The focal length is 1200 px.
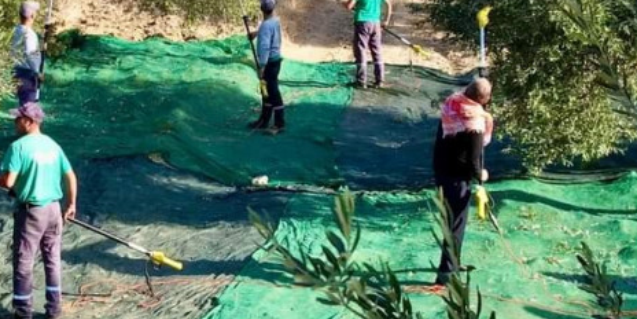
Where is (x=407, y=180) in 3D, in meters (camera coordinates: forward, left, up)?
(14.65, -1.07, -0.26)

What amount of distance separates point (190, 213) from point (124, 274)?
1.75 m

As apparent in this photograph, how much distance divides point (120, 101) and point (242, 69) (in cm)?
234

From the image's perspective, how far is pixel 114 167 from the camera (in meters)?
13.9

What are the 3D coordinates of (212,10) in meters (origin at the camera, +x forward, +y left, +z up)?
(20.18, 1.80, 2.52)

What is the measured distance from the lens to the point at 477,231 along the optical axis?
12.1 meters

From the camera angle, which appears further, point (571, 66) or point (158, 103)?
point (158, 103)

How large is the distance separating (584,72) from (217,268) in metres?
4.43

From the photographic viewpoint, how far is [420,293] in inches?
409

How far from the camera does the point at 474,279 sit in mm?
10977

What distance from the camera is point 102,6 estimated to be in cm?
2445

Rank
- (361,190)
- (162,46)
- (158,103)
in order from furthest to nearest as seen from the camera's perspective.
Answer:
(162,46), (158,103), (361,190)

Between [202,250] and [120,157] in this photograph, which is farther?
[120,157]

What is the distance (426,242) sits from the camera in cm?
1185

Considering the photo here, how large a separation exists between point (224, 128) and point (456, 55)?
8.62m

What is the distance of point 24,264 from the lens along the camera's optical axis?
31.8 feet

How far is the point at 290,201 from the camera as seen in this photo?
42.5 feet

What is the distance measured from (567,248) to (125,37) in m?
13.3

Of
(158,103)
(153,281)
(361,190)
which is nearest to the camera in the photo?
(153,281)

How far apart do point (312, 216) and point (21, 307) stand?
3670mm

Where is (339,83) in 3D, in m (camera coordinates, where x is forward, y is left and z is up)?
(18.70, -0.33, 1.18)

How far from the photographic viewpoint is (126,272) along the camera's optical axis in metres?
11.3

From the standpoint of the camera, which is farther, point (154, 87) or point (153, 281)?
point (154, 87)
